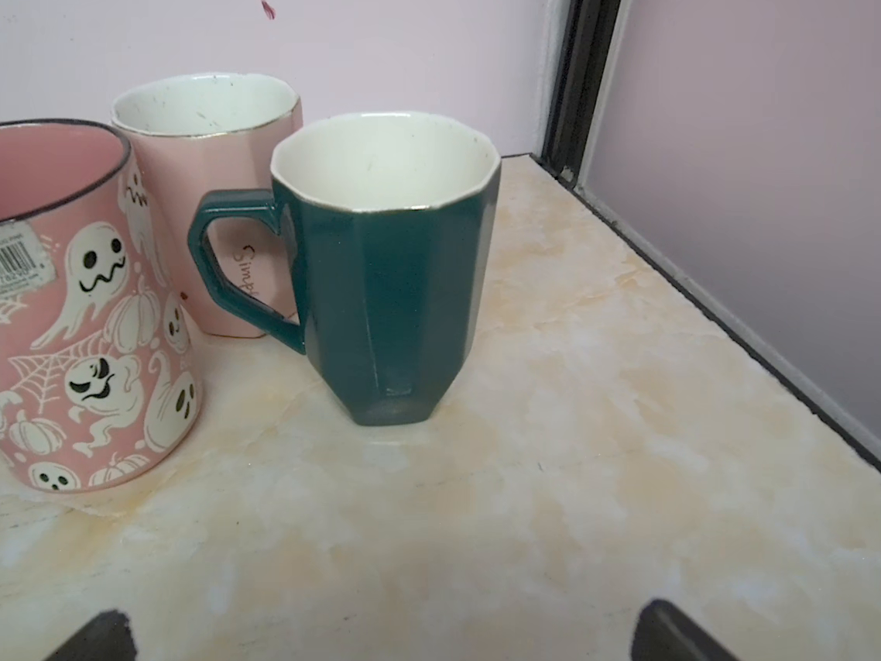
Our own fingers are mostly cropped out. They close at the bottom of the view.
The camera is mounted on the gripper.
**Teleop check: in the wrist view, should I jog up or down to line up with the dark teal faceted mug seen at (385,234), and how far? Measure in centimeters.**
up: 3.9 cm

**How far away from the viewer does the dark teal faceted mug seen at (385,234) sit? Measure in centimeters.**
~17.8 cm

